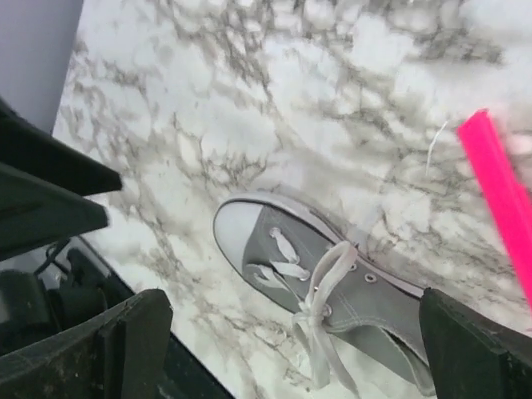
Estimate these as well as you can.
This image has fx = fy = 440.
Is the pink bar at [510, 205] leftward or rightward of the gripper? Right.
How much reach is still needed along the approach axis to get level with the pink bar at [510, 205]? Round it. 12 centimetres.
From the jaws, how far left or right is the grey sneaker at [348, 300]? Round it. 3 centimetres to the right.
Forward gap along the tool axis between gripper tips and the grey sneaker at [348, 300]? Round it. 8 centimetres.
